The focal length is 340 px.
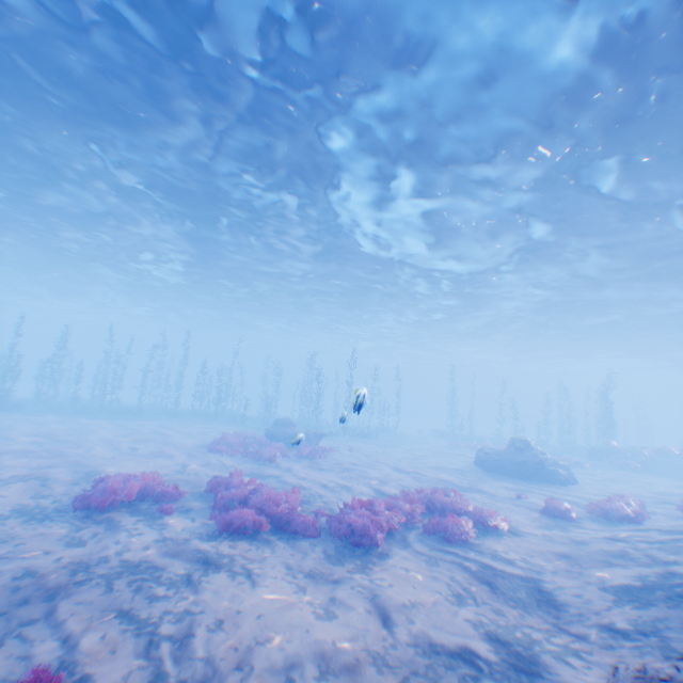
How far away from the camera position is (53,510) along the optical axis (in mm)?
8375

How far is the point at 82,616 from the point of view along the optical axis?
493 cm

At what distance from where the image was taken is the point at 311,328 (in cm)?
4900

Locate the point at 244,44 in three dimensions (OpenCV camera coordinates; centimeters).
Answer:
(-266, -819, 941)

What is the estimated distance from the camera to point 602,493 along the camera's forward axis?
643 inches

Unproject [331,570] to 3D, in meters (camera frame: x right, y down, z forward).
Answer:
(-0.20, 4.57, 6.82)

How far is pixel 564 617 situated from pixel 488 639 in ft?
5.60

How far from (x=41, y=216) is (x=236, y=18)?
20466 millimetres

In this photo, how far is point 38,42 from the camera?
995 centimetres

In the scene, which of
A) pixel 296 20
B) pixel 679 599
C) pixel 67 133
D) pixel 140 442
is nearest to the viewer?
pixel 679 599

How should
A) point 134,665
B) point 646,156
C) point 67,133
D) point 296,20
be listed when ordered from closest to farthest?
point 134,665, point 296,20, point 646,156, point 67,133

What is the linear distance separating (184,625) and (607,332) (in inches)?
1692

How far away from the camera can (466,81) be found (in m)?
9.85

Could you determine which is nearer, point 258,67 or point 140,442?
point 258,67

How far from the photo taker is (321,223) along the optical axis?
61.8 ft

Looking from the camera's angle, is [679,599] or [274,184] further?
[274,184]

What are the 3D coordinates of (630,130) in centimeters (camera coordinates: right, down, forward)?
(925, -676, 1095)

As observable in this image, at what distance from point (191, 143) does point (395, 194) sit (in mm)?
8716

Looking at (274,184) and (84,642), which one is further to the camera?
(274,184)

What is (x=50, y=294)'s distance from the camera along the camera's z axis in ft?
143

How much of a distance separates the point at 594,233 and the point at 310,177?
14.3m

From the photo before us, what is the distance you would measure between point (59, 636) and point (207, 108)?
14.0 m

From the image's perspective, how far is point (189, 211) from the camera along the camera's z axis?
19.0m
